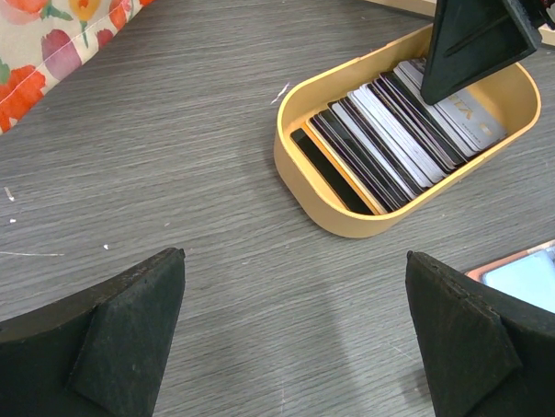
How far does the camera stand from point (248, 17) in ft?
1.06

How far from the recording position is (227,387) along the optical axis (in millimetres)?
215

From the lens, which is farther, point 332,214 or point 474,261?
point 474,261

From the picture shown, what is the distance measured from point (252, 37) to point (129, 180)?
5.91 inches

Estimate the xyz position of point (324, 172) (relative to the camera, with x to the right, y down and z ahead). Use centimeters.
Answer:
(3.2, -2.4, 26.1)

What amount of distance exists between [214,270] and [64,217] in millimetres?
95

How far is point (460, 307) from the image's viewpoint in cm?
9.5

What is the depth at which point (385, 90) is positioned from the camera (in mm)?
277

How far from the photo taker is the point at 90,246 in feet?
0.78

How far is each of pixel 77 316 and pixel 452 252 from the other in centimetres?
23.5

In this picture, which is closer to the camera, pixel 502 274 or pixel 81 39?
pixel 81 39

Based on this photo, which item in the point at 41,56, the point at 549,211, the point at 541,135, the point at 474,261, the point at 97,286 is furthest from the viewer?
the point at 541,135

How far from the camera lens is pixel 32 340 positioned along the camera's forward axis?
7.0 centimetres

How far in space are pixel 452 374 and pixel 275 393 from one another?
0.14 m

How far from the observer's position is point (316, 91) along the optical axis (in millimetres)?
260

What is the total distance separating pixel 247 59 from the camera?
305 millimetres

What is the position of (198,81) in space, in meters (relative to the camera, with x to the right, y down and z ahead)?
(-0.057, -0.092, 0.293)

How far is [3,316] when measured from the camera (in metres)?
0.22

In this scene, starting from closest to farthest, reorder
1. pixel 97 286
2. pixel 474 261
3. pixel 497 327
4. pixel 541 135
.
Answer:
1. pixel 497 327
2. pixel 97 286
3. pixel 474 261
4. pixel 541 135

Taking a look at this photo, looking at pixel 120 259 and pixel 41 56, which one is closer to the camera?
pixel 41 56

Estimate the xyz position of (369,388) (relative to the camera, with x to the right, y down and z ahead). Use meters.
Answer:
(0.053, 0.102, 0.220)

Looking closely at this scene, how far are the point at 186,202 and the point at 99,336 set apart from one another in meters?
0.17

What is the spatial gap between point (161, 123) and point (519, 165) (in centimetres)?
26.6
